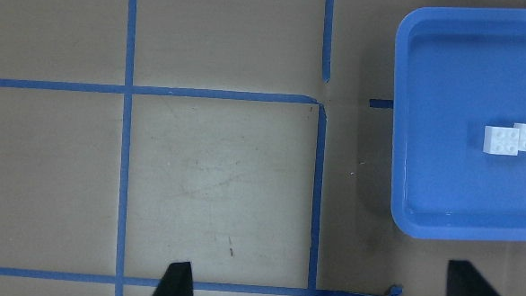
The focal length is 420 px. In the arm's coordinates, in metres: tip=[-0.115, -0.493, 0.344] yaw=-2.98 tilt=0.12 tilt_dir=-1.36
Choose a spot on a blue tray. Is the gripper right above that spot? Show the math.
Blue tray: pixel (476, 68)
Going straight down, the gripper lands at: (304, 164)
Error right in the image: about 0.211 m
Error up in the image: about 0.112 m
Image right, in the arm's axes = (cos(yaw), sin(yaw)) = (cos(-2.98), sin(-2.98)) = (-0.987, -0.161)
Image up, in the arm's axes = (-sin(yaw), cos(yaw)) = (0.161, -0.987)
Move = error right * image right + error up * image up = 0.211 * (-0.987, -0.161) + 0.112 * (0.161, -0.987) = (-0.190, -0.145) m
Target = tip + move = (-0.115, -0.493) + (-0.190, -0.145) = (-0.305, -0.638) m
Length of the move = sqrt((-0.190)^2 + (-0.145)^2) = 0.239 m
Lined up (within 0.02 m)? 0.239 >= 0.02, so no
